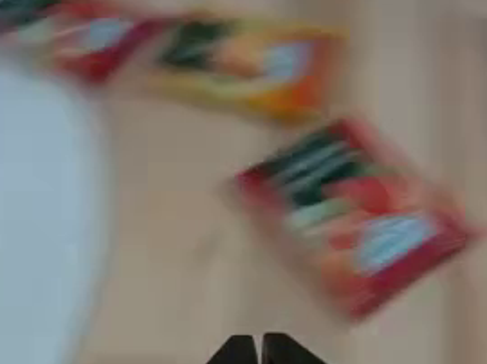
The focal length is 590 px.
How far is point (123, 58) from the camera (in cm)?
27.4
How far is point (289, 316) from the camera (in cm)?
21.5
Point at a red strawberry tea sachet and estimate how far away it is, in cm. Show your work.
Location: (372, 226)
Opposite edges: (292, 145), (417, 278)
Size in the image = √((417 − 292)² + (278 − 145)²) = 183 px
Physical size ≈ 7.7 cm
Depth = focal length × physical size ÷ size in the image = 590 × 7.7 ÷ 183 = 24.8 cm
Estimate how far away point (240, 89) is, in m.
0.266
